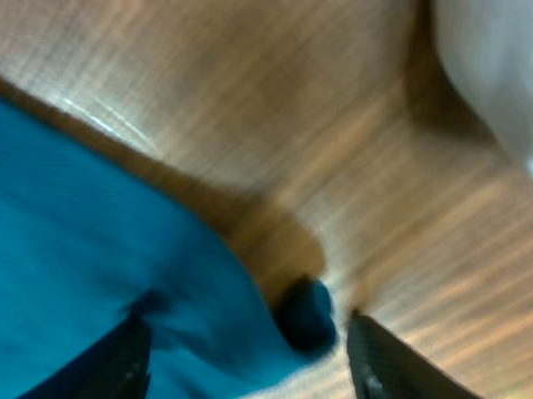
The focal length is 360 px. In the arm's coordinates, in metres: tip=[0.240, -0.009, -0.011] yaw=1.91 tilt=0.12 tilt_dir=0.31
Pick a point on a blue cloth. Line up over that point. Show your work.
Blue cloth: pixel (49, 243)
Spot straight below the gripper: (255, 330)
Error right in the picture: about -0.045 m
Error up in the picture: about 0.030 m
Picture right, in the arm's axes = (cos(yaw), sin(yaw)) = (cos(1.91), sin(1.91)) = (-0.333, 0.943)
Picture up, in the arm's axes = (-sin(yaw), cos(yaw)) = (-0.943, -0.333)
Move = error right * picture right + error up * picture up = -0.045 * (-0.333, 0.943) + 0.030 * (-0.943, -0.333) = (-0.013, -0.052) m
New position = tip + move = (0.240, -0.009) + (-0.013, -0.052) = (0.227, -0.061) m
Length of the move = sqrt((-0.013)^2 + (-0.052)^2) = 0.054 m
Lined up to begin with (within 0.02 m)? 0.054 >= 0.02, so no
